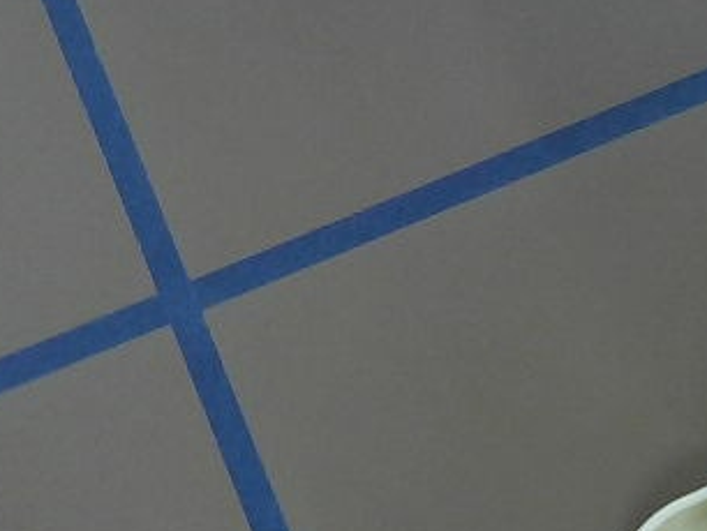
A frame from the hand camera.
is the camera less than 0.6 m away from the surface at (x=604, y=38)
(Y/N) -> Y
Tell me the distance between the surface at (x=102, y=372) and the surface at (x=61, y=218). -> approximately 0.045 m
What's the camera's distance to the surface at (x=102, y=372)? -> approximately 0.298 m
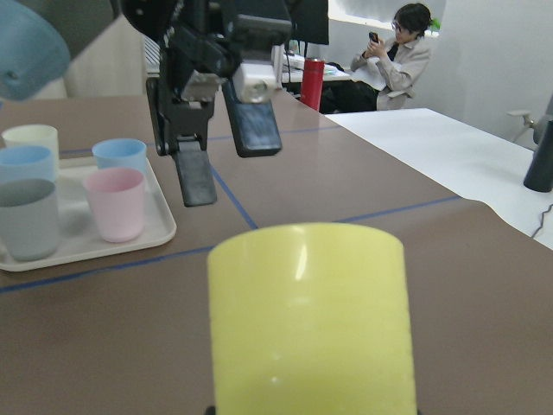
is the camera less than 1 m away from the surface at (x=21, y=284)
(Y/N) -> Y
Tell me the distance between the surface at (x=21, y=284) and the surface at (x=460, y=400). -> approximately 0.482 m
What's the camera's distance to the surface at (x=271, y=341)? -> approximately 0.101 m
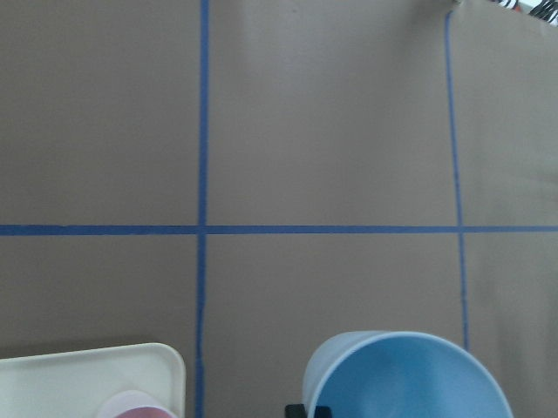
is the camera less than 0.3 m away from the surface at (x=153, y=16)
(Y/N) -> N
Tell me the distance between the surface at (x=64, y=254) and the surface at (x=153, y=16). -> approximately 0.274 m
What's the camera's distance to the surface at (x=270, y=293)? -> approximately 0.480 m
